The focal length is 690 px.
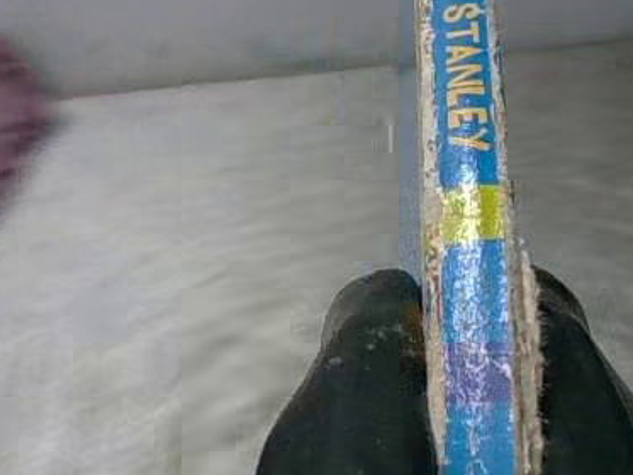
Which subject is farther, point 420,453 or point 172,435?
point 172,435

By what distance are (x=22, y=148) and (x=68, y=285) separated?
38.5 centimetres

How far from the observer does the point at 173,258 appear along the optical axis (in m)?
0.83

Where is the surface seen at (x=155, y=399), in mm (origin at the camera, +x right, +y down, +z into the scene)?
(-142, 145, 632)

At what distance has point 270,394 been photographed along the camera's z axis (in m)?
0.62

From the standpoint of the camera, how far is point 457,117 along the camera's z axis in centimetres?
8.0

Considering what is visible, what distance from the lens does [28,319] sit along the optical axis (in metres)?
0.76

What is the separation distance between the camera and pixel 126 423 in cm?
61.2

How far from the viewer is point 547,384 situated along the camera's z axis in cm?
6.5

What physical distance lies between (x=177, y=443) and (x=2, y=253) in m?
0.43

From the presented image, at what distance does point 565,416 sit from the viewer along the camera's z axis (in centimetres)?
6.1

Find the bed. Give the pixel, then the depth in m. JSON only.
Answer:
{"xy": [162, 365], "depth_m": 0.670}

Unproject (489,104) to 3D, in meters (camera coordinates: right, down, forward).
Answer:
(0.021, -0.016, 0.081)

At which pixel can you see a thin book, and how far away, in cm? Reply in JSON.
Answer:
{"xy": [474, 279], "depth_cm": 6.9}

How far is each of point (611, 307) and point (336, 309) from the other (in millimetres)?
653

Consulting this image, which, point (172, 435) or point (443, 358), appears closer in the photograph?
point (443, 358)

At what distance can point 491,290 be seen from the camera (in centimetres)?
6.8
